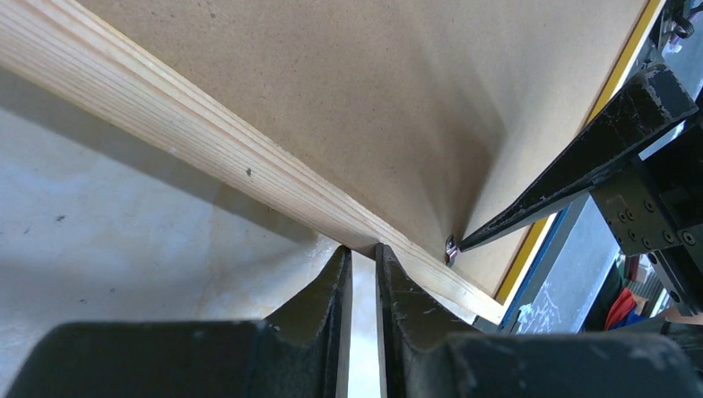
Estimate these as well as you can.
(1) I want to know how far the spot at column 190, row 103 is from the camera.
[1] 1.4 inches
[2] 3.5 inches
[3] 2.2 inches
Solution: 2
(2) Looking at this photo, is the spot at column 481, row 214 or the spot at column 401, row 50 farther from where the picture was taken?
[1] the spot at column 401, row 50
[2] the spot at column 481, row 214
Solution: 2
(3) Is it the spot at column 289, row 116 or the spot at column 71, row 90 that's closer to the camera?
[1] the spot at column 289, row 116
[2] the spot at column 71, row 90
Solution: 2
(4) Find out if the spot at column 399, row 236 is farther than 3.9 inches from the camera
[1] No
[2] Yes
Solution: 2
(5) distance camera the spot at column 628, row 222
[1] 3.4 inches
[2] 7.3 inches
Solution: 2
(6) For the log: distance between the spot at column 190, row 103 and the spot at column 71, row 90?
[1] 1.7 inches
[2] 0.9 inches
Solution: 2
